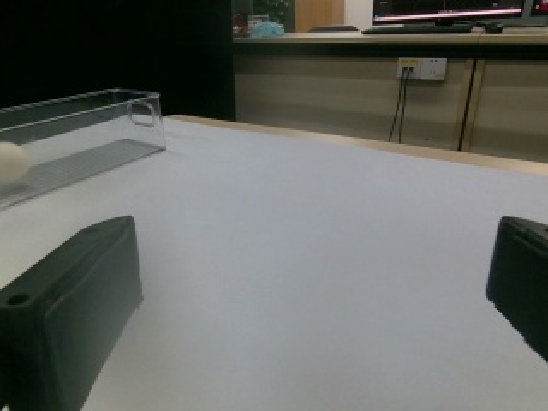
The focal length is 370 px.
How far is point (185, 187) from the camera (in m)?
0.383
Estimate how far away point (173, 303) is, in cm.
22.8
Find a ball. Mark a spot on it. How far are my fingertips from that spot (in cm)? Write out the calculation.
Where the fingertips would meet: pixel (307, 226), depth ≈ 11.2 cm
Ball: pixel (4, 160), depth ≈ 34.4 cm
Forward = object depth − fingertip depth = 34.4 − 11.2 = 23.2 cm
Right of the fingertips ≈ -26.4 cm
Down from the fingertips ≈ -4.8 cm
Straight-line distance = √(forward² + right² + down²) = √(23.2² + (-26.4)² + (-4.8)²) = 35.5 cm
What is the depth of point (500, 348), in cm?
18.6
